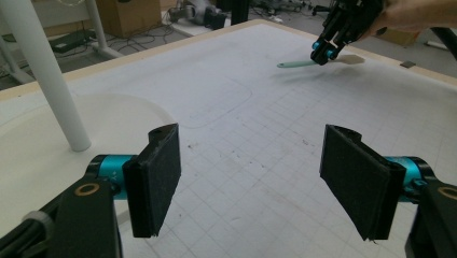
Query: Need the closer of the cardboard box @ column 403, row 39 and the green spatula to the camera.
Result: the green spatula
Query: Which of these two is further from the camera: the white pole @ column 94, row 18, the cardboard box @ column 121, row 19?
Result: the cardboard box
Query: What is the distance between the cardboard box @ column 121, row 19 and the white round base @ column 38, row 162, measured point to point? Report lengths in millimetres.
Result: approx. 2245 millimeters
